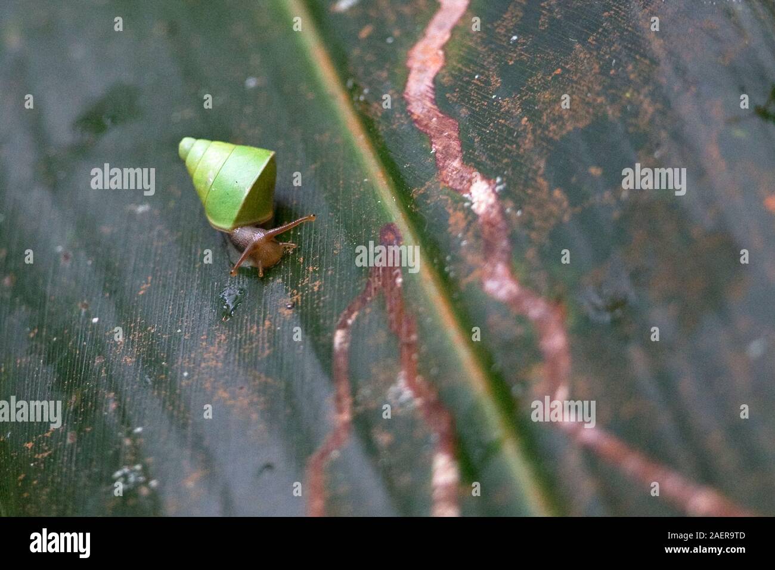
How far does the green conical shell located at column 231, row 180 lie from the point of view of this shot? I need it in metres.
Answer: I'd estimate 0.09 m.
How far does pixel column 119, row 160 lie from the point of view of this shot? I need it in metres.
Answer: I'd estimate 0.10 m.
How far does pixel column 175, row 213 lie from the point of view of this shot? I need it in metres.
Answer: I'd estimate 0.10 m.
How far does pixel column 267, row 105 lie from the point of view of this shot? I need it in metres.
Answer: I'd estimate 0.10 m.
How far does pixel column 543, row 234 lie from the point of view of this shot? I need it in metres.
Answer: I'd estimate 0.09 m.
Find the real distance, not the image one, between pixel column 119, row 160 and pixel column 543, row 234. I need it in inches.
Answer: The distance is about 2 in.
